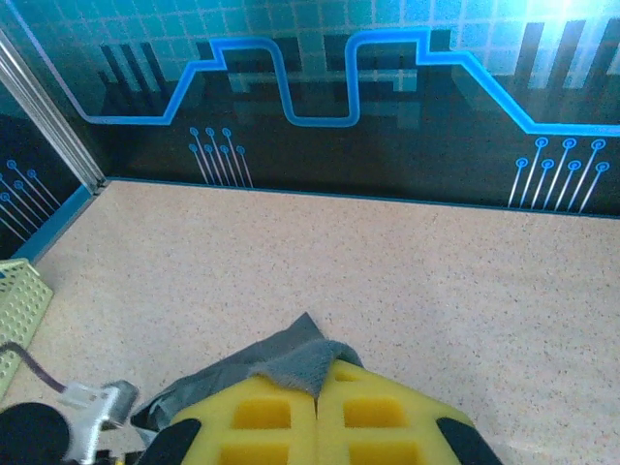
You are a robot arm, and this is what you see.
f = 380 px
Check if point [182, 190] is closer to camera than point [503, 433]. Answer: No.
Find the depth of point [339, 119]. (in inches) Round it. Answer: 25 inches.
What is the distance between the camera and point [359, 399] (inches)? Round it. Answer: 3 inches.
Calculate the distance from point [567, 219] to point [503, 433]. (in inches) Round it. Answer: 15 inches.
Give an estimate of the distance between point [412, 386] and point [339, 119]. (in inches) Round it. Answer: 17 inches.
